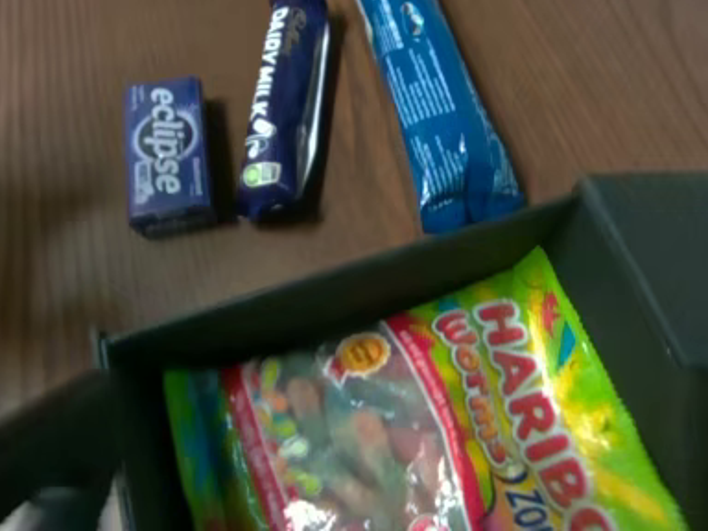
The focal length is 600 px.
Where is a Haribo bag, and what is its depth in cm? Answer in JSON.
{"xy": [445, 423], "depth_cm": 23.5}
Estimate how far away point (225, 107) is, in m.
0.329
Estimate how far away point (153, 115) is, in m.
0.297
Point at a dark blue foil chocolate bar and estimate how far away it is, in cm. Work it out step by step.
Position in the image: (290, 82)
Edges: (254, 97), (321, 108)
Apparent size = √((321 - 254)² + (108 - 97)²) = 68 px
Physical size ≈ 3.6 cm
Distance = focal length × physical size / apparent size = 600 × 3.6 / 68 = 31.8 cm
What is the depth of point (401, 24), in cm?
31.2
